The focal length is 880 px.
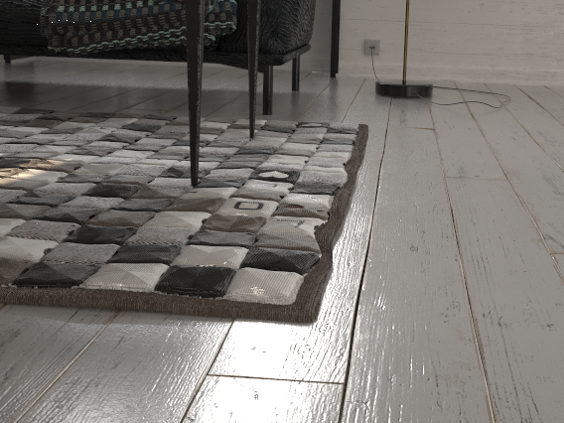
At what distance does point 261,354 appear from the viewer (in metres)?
1.07

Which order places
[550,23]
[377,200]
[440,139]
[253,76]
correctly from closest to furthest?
1. [377,200]
2. [253,76]
3. [440,139]
4. [550,23]

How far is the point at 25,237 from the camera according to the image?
57.7 inches

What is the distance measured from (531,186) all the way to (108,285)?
3.79ft

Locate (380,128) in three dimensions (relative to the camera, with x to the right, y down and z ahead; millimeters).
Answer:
(326, -274, 2879)

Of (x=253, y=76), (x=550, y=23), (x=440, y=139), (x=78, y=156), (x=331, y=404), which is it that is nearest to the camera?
(x=331, y=404)

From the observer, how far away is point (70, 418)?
2.99 ft

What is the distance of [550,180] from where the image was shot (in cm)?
211

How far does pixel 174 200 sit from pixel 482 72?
3.18 m

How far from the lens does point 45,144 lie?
2.36 meters

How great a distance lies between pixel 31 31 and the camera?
10.2 ft

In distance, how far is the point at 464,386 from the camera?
98 centimetres

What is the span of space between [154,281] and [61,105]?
2122 mm

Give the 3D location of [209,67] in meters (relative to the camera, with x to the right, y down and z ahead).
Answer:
(-0.42, -0.83, 5.05)

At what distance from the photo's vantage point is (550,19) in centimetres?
446

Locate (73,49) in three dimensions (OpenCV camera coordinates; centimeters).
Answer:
(-70, -55, 302)

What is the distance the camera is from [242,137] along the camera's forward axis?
2542 millimetres

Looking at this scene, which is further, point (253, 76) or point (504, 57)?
point (504, 57)

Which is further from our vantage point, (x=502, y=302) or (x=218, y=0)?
(x=218, y=0)

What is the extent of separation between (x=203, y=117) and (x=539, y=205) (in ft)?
4.46

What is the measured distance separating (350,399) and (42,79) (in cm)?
346

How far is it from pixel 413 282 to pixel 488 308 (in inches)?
5.6

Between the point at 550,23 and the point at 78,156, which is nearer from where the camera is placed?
the point at 78,156
